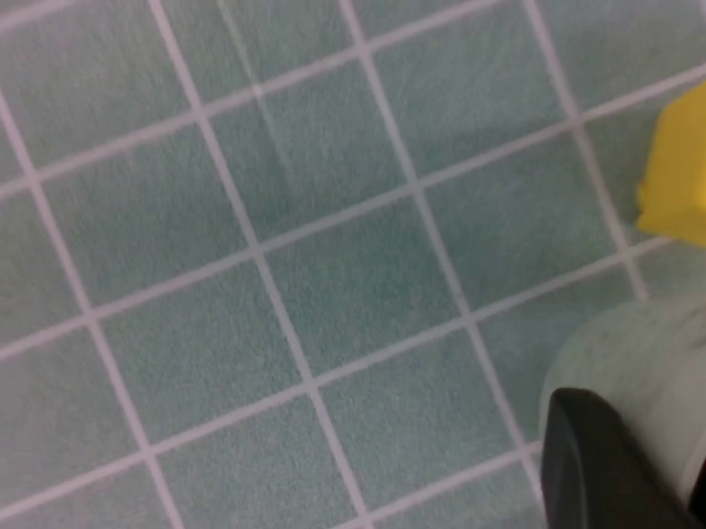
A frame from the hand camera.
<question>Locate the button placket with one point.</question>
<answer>I don't see the button placket anywhere in the frame.</answer>
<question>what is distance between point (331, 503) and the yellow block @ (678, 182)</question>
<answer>Approximately 5.3 inches.</answer>
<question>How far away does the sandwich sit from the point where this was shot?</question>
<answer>I don't see a sandwich.</answer>
